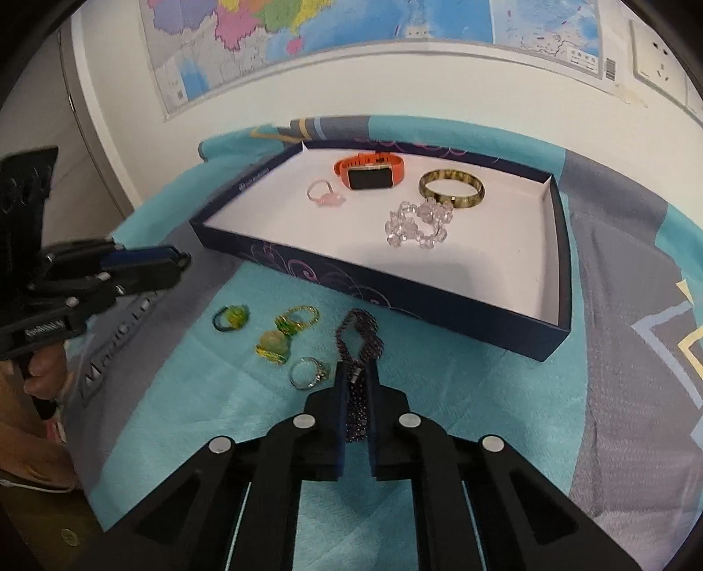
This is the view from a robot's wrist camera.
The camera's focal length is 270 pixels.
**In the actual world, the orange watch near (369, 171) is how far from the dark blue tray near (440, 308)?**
Measured point to point, the orange watch near (369, 171) and the dark blue tray near (440, 308) are 15.9 cm apart.

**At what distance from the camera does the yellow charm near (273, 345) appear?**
The camera sees the yellow charm near (273, 345) at a depth of 14.3 cm.

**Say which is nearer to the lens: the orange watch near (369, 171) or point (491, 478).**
When the orange watch near (369, 171) and point (491, 478) are compared by distance to the camera, the closer is point (491, 478).

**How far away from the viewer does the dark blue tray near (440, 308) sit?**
The camera sees the dark blue tray near (440, 308) at a depth of 13.0 cm.

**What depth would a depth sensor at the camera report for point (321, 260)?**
The distance between the lens and point (321, 260) is 15.1 cm.

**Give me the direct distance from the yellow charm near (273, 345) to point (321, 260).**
Taking depth into account, the yellow charm near (273, 345) and point (321, 260) are 5.5 cm apart.

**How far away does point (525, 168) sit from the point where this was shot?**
The estimated depth of point (525, 168) from the camera is 19.4 cm.

